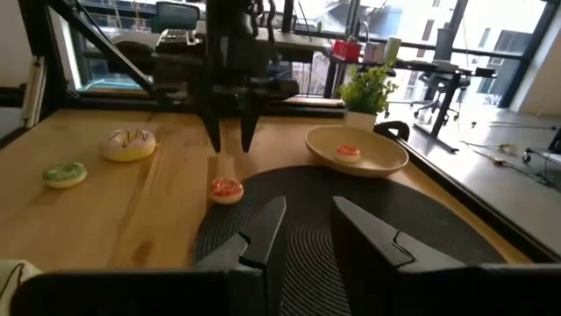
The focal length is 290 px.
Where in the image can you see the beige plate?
(385, 164)

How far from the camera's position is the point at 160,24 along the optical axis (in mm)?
2802

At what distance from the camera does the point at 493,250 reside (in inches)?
14.74

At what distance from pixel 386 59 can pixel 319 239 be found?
2.433 metres

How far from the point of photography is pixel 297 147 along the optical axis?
0.584 m

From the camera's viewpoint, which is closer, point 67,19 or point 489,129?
point 67,19

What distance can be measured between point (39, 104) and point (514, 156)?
365.9 cm

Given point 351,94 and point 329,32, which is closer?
point 351,94

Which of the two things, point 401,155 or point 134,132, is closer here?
point 134,132

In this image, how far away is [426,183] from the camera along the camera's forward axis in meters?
0.517

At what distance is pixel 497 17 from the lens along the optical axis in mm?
3651

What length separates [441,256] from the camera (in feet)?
0.204

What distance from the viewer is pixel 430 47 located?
358.0cm

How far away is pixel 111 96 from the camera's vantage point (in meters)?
0.664

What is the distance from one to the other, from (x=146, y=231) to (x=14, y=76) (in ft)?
1.976

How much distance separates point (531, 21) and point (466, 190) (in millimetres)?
4809

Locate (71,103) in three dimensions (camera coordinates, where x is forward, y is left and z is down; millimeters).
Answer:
(620, 472, -122)

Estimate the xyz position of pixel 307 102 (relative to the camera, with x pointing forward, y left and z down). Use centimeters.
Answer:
(78.3, -5.8, -15.5)
